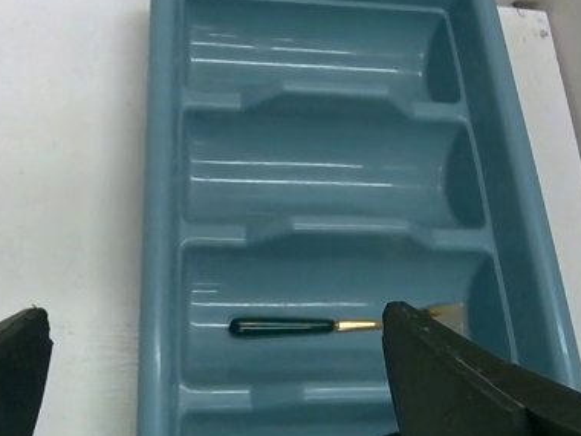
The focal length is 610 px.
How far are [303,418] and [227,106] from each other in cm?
25.1

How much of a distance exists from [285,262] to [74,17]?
0.32 metres

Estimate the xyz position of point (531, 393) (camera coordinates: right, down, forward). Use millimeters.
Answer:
(34, 25, 89)

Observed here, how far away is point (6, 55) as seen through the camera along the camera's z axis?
53.4 centimetres

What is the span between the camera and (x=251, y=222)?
0.45 meters

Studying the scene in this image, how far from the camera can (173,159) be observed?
434 mm

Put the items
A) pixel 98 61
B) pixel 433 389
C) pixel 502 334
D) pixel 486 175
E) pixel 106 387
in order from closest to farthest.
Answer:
pixel 433 389 → pixel 106 387 → pixel 502 334 → pixel 486 175 → pixel 98 61

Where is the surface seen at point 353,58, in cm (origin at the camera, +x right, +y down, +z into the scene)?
(5.9, -15.1, 58.7)

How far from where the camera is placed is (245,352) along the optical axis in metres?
0.47

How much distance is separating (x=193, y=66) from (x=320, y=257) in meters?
0.22

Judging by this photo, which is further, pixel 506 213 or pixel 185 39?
pixel 185 39

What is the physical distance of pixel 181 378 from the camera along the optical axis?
0.40 metres

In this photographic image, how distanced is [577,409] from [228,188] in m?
0.44

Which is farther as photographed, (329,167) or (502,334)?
(329,167)

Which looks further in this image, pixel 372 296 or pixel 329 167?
pixel 329 167

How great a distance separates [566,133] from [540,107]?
0.04 meters

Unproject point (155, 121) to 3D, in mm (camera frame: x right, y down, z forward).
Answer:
(-98, -70, 433)

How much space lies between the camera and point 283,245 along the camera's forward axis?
1.493 feet

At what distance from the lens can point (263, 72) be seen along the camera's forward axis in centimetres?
56.2

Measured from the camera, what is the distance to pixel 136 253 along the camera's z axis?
485 millimetres

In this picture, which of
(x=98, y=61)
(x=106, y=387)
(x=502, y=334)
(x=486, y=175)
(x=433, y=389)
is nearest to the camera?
(x=433, y=389)

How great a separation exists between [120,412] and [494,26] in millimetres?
440

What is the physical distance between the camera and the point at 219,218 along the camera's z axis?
0.49 m
